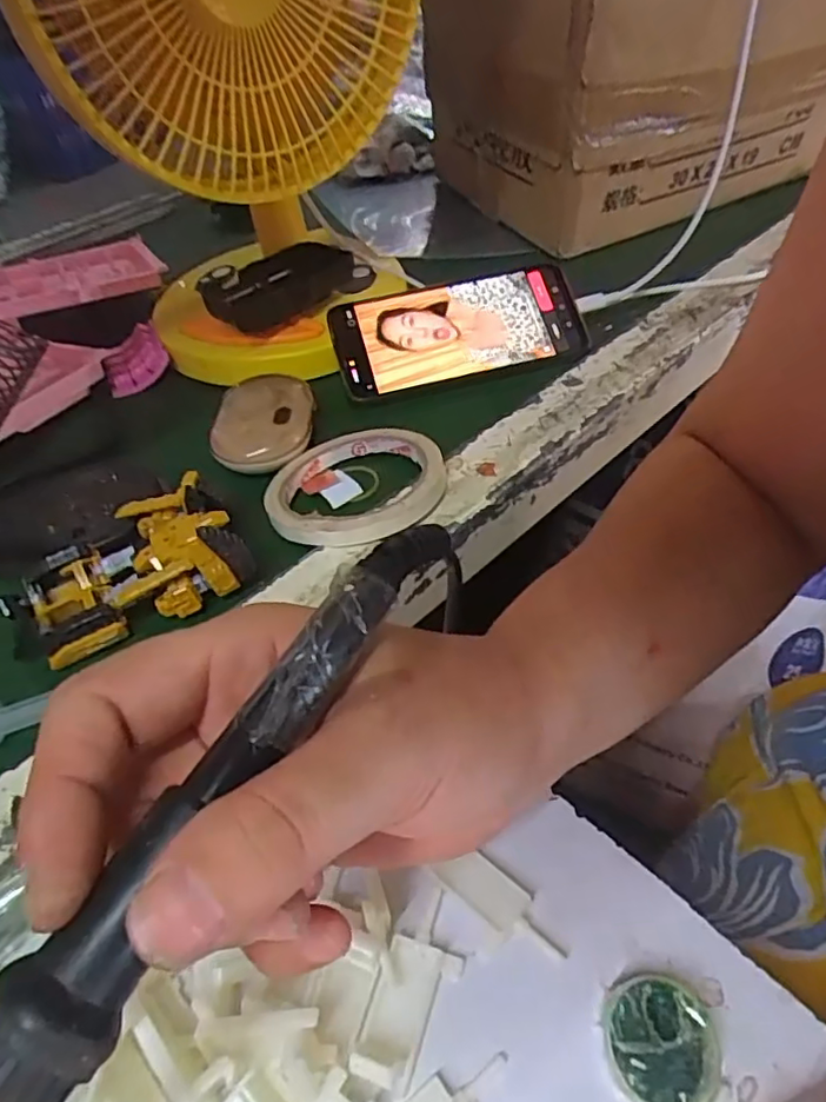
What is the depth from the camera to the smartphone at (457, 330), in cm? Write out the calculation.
Opposite edges: (335, 355), (576, 304)
True size parallel to the image plane ~ 16.6 cm
Apparent size = sqrt((576 - 335)**2 + (355 - 304)**2) = 246 px
Focal length ~ 680 px
Distance from the camera = focal length * true size / apparent size = 680 * 16.6 / 246 = 45.9 cm
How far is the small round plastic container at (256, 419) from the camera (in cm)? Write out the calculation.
Opposite edges: (210, 429), (313, 429)
True size parallel to the image plane ~ 6.4 cm
Apparent size = 313 - 210 = 103 px
Distance from the camera = focal length * true size / apparent size = 680 * 6.4 / 103 = 42.3 cm
